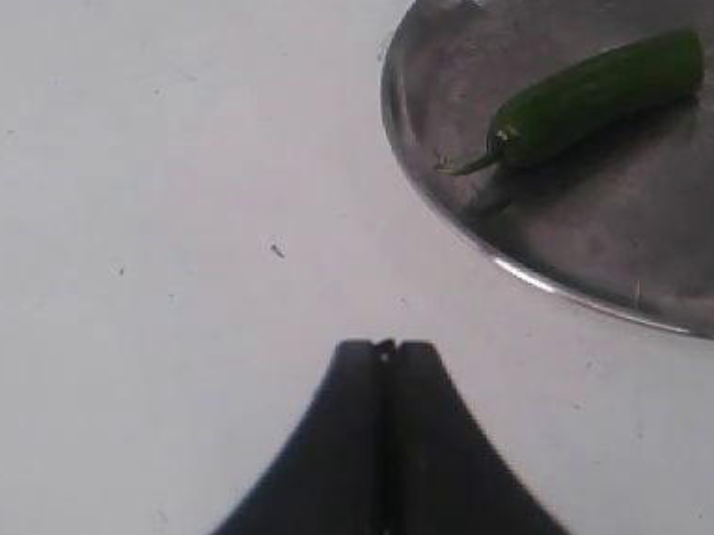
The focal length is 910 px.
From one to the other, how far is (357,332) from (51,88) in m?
0.216

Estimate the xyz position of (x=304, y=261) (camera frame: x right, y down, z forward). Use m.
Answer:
(-0.018, -0.002, 0.325)

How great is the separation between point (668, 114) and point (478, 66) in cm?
8.0

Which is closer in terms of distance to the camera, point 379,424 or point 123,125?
point 379,424

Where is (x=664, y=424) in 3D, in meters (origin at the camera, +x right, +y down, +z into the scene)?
(0.086, 0.043, 0.263)

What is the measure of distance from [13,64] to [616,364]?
1.058 feet

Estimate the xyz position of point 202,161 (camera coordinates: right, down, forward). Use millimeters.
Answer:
(-63, -43, 370)

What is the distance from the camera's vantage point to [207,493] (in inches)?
10.67

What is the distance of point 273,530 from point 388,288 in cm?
23.3

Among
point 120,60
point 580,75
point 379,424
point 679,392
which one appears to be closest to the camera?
point 379,424

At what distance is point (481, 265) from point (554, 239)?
0.026m

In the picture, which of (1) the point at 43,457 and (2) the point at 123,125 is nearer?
(1) the point at 43,457

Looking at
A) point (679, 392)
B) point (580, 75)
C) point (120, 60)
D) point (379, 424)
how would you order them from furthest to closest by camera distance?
point (120, 60), point (580, 75), point (679, 392), point (379, 424)

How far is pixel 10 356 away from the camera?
1.042 ft

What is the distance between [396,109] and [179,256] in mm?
101

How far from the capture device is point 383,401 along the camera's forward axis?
0.100 m

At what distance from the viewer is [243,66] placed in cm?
41.2

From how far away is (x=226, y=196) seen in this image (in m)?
0.354

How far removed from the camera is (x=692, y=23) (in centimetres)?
37.4

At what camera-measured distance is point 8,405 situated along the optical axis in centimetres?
30.5

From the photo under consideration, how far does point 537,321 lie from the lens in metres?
0.293

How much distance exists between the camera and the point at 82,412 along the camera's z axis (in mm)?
297
